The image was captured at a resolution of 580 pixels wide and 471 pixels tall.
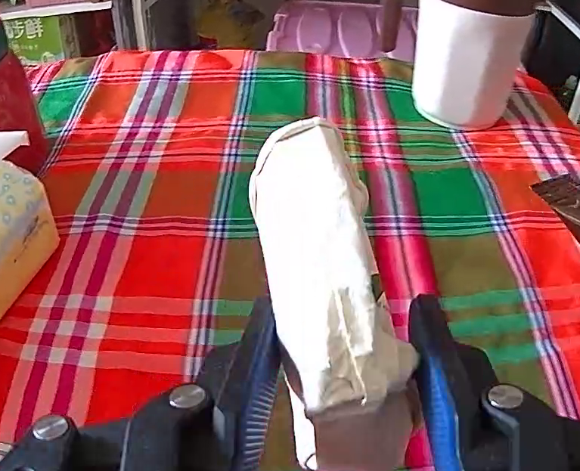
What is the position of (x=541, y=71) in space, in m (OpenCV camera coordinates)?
(0.710, -0.459, 1.126)

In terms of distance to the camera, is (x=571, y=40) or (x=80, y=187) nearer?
(x=80, y=187)

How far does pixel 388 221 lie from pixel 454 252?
0.041 meters

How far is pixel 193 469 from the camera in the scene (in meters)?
0.070

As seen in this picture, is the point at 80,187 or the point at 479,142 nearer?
the point at 80,187

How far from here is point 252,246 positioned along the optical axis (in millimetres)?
243

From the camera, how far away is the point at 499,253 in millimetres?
235

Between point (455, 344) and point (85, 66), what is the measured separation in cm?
39.1

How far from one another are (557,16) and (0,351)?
1.262 m

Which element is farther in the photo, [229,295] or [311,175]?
[229,295]

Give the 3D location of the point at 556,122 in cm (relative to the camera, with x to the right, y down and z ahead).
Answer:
(21.9, -9.0, 33.0)

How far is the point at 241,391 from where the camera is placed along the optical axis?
86 millimetres

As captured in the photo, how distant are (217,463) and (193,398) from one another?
1.5 centimetres

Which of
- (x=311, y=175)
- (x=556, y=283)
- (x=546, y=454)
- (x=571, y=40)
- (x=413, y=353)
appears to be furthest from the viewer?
(x=571, y=40)

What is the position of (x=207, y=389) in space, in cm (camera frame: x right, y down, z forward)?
(-1.6, 3.0, 8.7)

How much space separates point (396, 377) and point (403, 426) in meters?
0.017

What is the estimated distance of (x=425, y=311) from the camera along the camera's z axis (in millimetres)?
110

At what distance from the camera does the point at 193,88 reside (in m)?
0.352

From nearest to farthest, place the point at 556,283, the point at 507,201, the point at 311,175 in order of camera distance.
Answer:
the point at 311,175 → the point at 556,283 → the point at 507,201

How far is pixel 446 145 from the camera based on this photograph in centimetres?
30.8

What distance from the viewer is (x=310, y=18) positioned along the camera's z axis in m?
0.980

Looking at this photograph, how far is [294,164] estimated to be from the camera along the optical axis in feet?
0.411

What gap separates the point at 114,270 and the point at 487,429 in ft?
0.662
